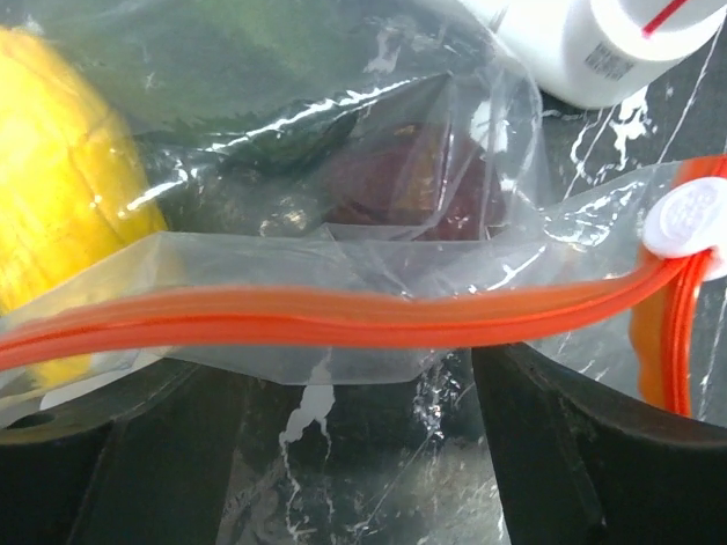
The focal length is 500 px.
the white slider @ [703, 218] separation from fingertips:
9.7 centimetres
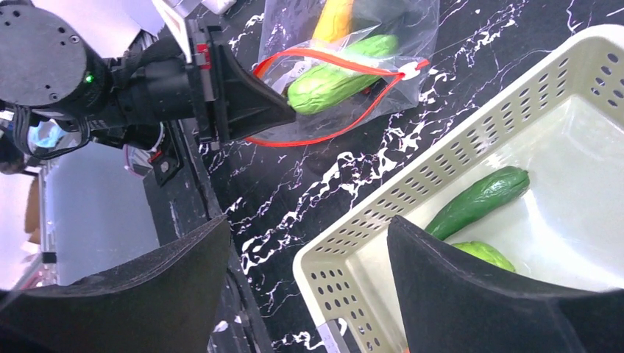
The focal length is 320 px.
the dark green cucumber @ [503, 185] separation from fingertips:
19.4 centimetres
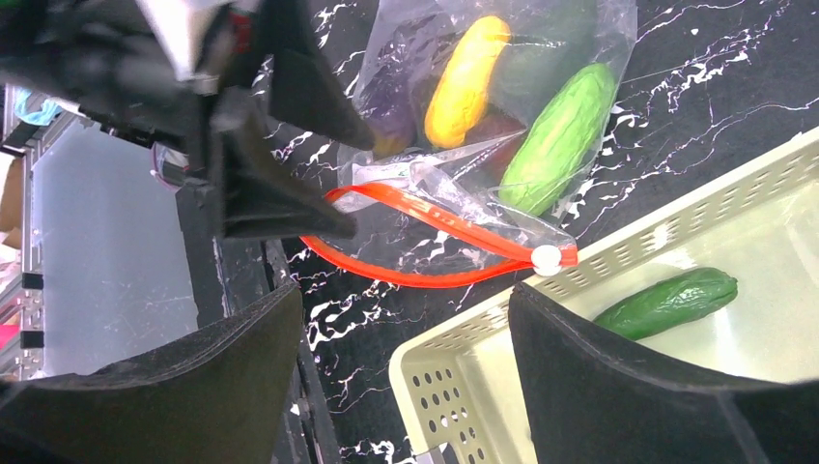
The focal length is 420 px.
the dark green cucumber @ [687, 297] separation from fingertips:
19.3 centimetres
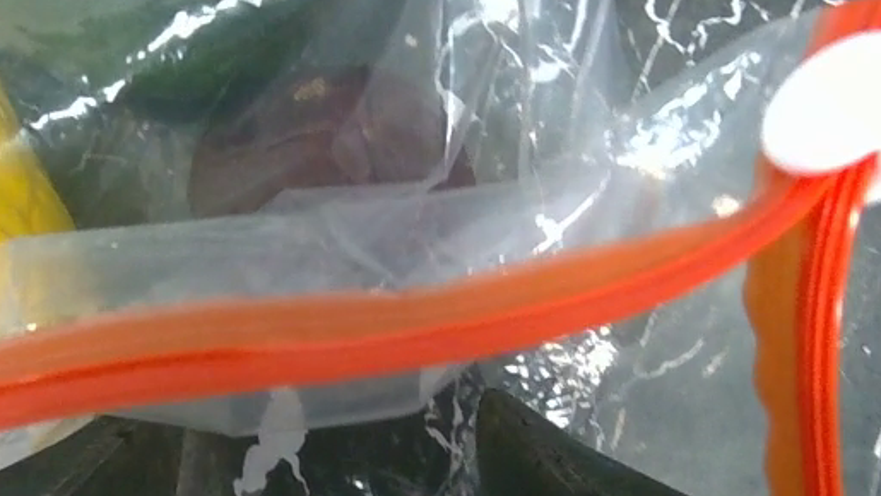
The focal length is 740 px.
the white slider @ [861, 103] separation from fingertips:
11.8 centimetres
